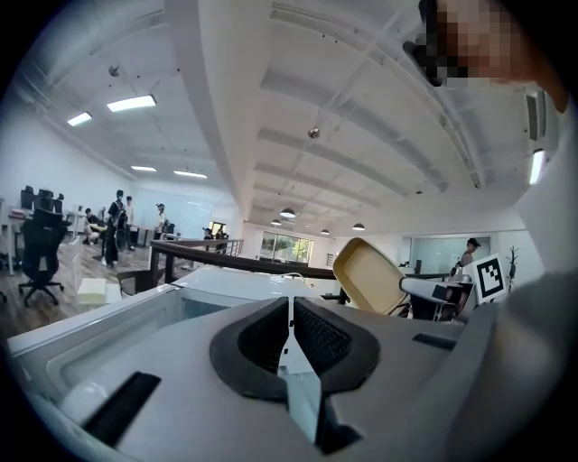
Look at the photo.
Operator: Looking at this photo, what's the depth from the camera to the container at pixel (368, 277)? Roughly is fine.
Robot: 0.3 m
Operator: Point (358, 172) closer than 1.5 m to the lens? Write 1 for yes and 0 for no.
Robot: 0
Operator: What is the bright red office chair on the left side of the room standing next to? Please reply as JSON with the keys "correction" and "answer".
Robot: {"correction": "The office chair on the left is black, not bright red.", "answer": "It stands next to a desk."}
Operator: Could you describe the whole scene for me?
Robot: This is a wide fisheye view of a bright, open indoor space with white walls, a white ceiling with exposed beams, and several lights. A gripper with dark, textured jaws is in the foreground, with a cream-coloured tray-like object tilted up beyond it and a black-and-white square marker to the right. Several people, a black office chair and desks can be seen in the background.
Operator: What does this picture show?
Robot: It shows a gripper's view of a white-walled, office-like room, with a tilted cream tray-like object ahead and people in the background.
